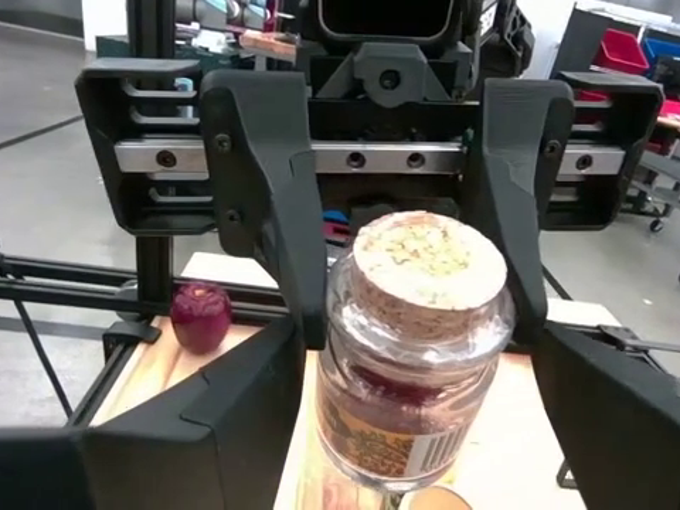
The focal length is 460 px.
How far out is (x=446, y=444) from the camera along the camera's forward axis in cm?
10.0

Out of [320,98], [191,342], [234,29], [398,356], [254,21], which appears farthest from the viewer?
[254,21]

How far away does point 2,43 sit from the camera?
19.115 feet

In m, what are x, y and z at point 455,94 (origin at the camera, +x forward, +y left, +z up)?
(0.159, -0.041, 0.056)

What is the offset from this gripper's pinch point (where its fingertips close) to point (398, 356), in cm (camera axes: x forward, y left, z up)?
(-2.4, 0.9, 0.1)

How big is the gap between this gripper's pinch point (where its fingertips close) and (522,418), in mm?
521

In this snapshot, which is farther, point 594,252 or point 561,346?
point 594,252

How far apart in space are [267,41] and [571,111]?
2323mm

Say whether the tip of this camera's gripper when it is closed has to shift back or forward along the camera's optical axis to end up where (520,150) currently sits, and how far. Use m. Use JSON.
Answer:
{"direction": "forward", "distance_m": 0.021}

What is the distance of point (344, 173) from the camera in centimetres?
16.0

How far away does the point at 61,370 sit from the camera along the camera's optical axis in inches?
59.49

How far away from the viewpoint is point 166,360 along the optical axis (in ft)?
1.830

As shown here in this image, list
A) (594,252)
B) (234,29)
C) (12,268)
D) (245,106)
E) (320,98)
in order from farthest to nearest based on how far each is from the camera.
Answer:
(594,252) → (234,29) → (12,268) → (320,98) → (245,106)

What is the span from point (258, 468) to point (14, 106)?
482.1 centimetres

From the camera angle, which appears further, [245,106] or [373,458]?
[245,106]

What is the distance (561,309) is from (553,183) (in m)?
0.743

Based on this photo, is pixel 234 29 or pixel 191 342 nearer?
pixel 191 342

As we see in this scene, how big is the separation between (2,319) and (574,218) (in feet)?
6.539

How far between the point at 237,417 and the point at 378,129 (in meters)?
0.114

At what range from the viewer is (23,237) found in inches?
86.50

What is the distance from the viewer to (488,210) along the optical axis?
0.121 m

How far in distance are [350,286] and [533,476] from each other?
493mm

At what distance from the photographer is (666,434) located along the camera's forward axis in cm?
6.0

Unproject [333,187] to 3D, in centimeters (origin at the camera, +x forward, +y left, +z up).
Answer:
(16.5, 0.2, 2.4)

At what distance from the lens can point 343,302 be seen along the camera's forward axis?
0.295ft

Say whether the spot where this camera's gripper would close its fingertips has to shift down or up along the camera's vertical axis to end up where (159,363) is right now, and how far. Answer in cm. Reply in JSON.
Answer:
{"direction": "down", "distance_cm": 10.7}

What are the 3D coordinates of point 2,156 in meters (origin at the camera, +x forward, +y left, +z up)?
(2.986, 2.062, 0.604)
